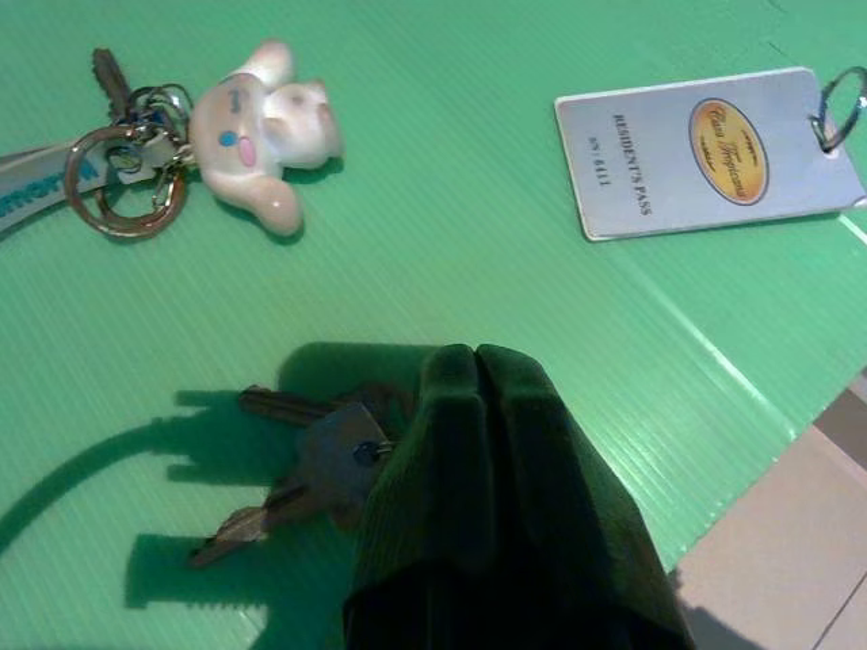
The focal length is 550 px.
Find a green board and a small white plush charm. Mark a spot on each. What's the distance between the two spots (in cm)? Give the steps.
Green board: pixel (696, 348), depth ≈ 15.4 cm
Small white plush charm: pixel (258, 125), depth ≈ 14.2 cm
Difference across the image ≈ 13.3 cm
Depth difference = 15.4 − 14.2 = 1.2 cm
Total distance = √(difference across the image² + depth difference²) = √(13.3² + 1.2²) = 13.4 cm
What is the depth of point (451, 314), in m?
0.154
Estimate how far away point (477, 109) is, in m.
0.176
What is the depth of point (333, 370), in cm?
14.8
